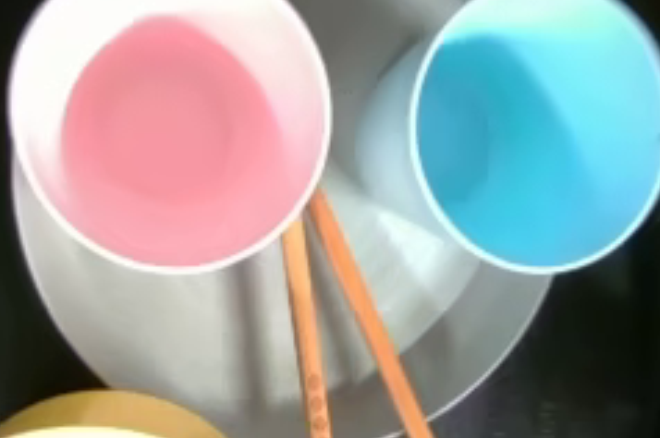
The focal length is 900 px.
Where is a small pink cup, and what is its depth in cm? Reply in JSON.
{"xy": [165, 79], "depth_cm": 27.7}
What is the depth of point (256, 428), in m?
0.308
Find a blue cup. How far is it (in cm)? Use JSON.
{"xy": [517, 126], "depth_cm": 29.9}
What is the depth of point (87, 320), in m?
0.292
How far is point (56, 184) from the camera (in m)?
0.231
